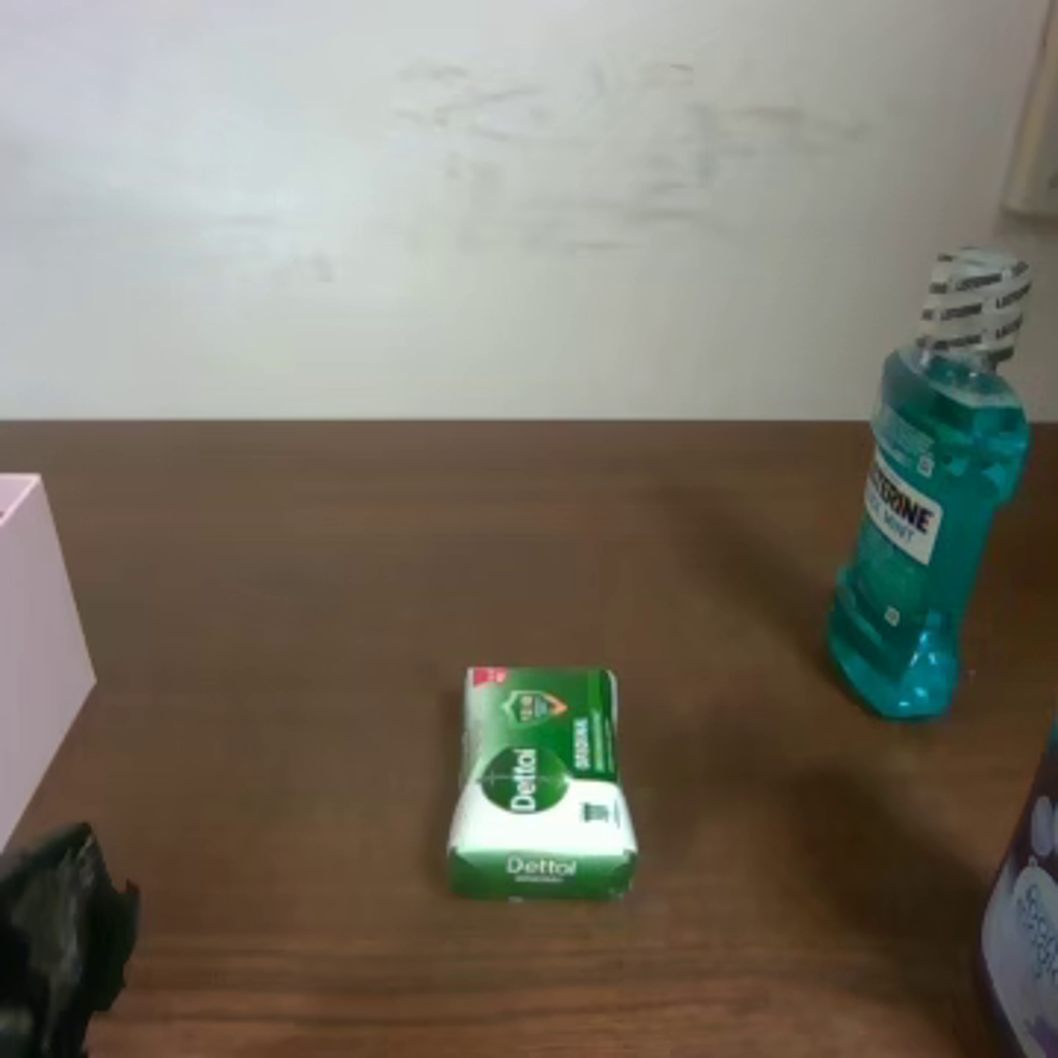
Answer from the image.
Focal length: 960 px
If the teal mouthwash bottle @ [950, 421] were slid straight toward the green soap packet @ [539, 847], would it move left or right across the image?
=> left
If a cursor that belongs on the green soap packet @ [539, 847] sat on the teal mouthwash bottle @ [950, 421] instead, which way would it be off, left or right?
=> right
